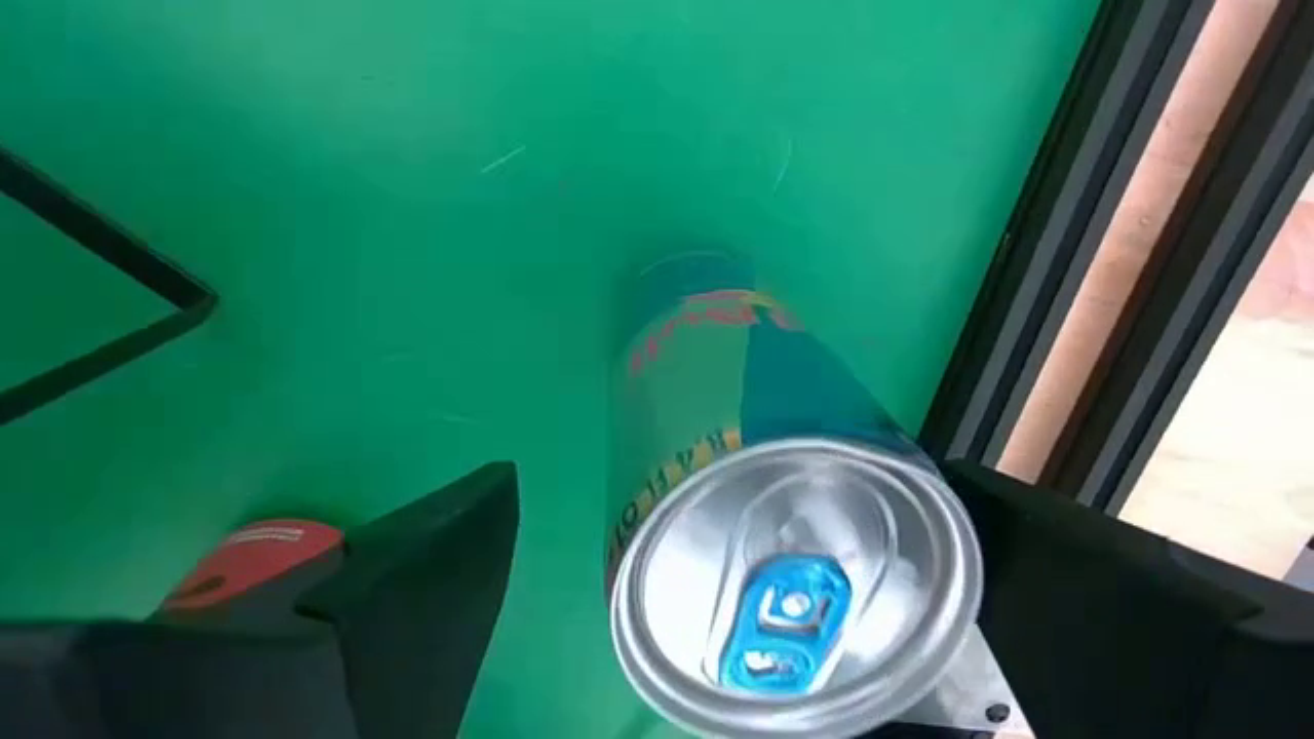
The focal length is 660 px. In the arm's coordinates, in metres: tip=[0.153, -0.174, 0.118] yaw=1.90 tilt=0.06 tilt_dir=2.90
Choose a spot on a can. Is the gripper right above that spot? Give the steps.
Can: pixel (791, 584)
Going straight down, the gripper lands at: (723, 485)
Offset right in the picture ~ 0.008 m
Offset up in the picture ~ -0.005 m
Picture right, in the arm's axes = (cos(yaw), sin(yaw)) = (cos(1.90), sin(1.90)) = (-0.323, 0.946)
Picture up, in the arm's axes = (-sin(yaw), cos(yaw)) = (-0.946, -0.323)
Move = offset right * picture right + offset up * picture up = 0.008 * (-0.323, 0.946) + (-0.005) * (-0.946, -0.323) = (0.002, 0.009) m
New position = tip + move = (0.153, -0.174) + (0.002, 0.009) = (0.155, -0.165) m
Distance to move = sqrt(0.002**2 + 0.009**2) = 0.009 m
Lined up (within 0.02 m)? 0.009 < 0.02, so yes
